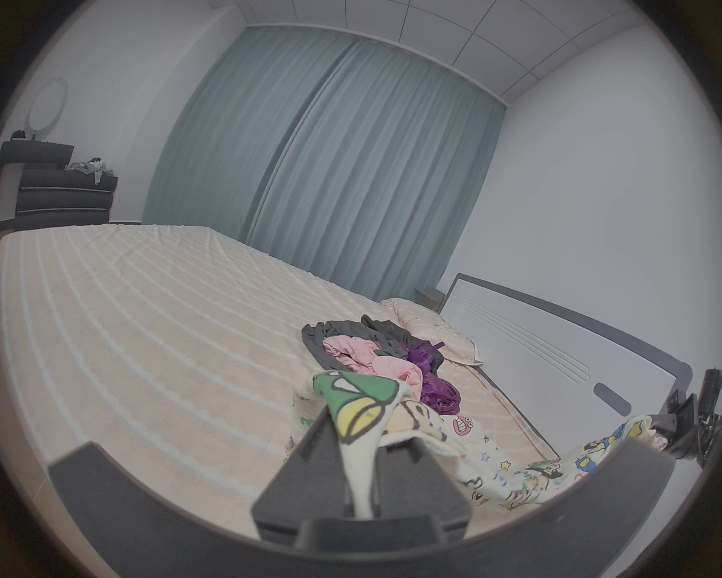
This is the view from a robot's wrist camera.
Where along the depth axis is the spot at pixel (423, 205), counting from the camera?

159.1 cm

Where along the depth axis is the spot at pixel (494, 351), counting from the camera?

81.6 cm

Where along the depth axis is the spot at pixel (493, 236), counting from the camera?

119.5 cm

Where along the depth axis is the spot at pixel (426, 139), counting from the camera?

143.7 cm

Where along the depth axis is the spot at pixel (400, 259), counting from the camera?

171.2 cm

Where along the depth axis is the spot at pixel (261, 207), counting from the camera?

150.6 cm

